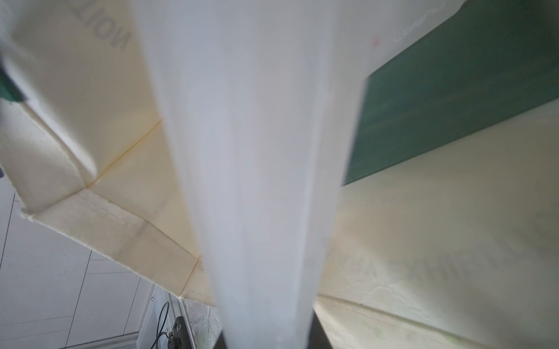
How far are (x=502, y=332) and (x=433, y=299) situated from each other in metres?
0.031

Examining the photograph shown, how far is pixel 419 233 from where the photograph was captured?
14.5cm

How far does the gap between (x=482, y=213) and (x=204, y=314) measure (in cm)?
39.5

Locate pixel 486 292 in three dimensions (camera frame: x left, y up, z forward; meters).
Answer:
(-0.127, -0.060, 0.115)

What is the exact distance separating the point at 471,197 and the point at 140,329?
85.1cm

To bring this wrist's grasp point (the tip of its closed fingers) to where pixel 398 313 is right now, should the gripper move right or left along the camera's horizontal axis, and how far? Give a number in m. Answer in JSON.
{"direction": "right", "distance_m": 0.093}

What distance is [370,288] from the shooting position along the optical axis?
0.161 metres

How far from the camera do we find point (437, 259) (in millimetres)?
134

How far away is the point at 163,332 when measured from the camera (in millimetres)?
446

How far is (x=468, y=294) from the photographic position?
0.120 m

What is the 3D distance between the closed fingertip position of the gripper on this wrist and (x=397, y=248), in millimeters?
113

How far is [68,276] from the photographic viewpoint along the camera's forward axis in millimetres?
485

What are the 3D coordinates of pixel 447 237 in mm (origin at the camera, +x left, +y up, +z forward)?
(-119, -35, 132)

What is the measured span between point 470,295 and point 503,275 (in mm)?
20

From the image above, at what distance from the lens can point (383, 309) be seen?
0.152 meters

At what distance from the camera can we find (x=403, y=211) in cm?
15.5

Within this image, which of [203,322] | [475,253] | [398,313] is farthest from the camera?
[203,322]

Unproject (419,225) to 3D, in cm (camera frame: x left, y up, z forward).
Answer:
(-10.9, -3.0, 14.6)

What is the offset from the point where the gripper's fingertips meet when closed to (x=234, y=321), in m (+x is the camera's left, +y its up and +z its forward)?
(0.028, -0.046, 0.050)

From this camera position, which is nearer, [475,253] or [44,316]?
[475,253]

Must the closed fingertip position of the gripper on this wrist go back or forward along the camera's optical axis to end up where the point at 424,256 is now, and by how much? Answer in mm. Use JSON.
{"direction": "forward", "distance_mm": 44}

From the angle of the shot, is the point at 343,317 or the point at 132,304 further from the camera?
the point at 132,304

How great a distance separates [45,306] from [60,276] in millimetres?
83

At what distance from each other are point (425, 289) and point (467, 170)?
3.17 inches

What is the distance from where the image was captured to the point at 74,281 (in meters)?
0.494

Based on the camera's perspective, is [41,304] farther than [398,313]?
Yes

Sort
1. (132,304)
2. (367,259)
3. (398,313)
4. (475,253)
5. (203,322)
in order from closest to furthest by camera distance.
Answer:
1. (475,253)
2. (398,313)
3. (367,259)
4. (203,322)
5. (132,304)
